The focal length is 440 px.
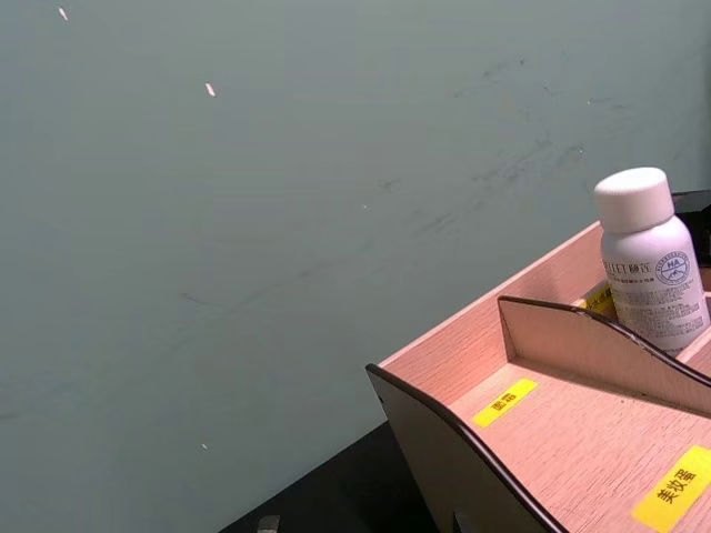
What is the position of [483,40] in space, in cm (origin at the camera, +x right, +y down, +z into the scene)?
(12.5, -21.7, 43.0)

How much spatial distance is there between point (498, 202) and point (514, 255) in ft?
0.209

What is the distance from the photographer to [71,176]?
1.091 feet

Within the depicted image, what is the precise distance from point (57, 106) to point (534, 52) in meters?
0.440

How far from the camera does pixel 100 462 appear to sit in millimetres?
373

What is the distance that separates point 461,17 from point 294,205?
9.59 inches

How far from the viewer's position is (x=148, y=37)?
334 millimetres

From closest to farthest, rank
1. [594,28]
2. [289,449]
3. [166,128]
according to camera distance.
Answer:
1. [166,128]
2. [289,449]
3. [594,28]

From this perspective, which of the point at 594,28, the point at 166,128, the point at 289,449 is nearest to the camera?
the point at 166,128

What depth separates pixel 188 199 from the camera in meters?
0.363

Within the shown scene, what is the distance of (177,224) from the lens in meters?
0.363

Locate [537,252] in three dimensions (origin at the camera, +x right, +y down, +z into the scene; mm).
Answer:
(202, -8, 491)

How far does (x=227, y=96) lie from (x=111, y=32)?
0.092 m

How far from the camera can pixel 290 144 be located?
384 millimetres

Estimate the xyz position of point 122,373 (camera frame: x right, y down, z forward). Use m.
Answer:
(-0.198, 0.096, 0.368)

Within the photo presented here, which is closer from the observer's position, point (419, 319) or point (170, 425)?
point (170, 425)

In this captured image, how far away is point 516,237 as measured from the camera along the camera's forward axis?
47.9 cm

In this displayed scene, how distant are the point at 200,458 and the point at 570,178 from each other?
0.482 meters

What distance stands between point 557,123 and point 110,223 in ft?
1.477

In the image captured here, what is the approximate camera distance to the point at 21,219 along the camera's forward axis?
12.84 inches

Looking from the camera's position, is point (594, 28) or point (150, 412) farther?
point (594, 28)

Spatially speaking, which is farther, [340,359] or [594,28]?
[594,28]

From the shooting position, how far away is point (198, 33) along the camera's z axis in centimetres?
34.5
